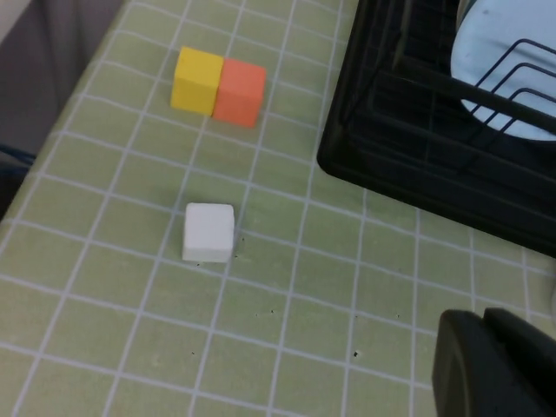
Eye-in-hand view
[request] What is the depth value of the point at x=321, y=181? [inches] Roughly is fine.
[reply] ~18 in.
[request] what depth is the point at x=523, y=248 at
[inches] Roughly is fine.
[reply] ~19 in.
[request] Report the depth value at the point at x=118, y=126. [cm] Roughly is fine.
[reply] ~45 cm.
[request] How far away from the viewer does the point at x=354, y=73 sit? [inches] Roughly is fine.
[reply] ~20 in.
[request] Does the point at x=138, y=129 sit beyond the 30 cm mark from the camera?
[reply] Yes.
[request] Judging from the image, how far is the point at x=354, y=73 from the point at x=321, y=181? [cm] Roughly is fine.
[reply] ~12 cm.
